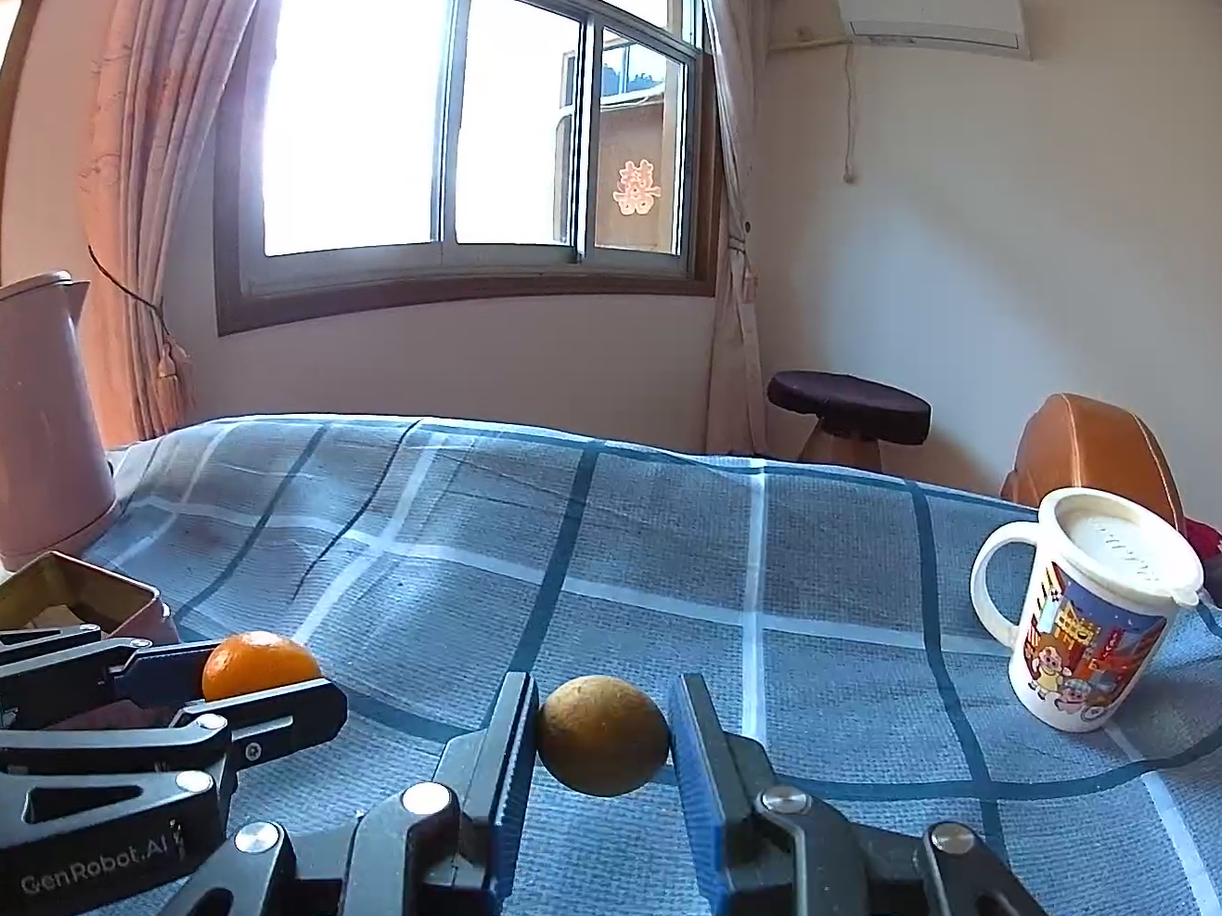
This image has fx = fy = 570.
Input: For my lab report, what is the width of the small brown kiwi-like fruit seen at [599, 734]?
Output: Measured across, the small brown kiwi-like fruit seen at [599, 734] comes to 2.7 cm.
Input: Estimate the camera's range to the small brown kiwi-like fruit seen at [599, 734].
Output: The distance from the camera to the small brown kiwi-like fruit seen at [599, 734] is 10.8 cm.
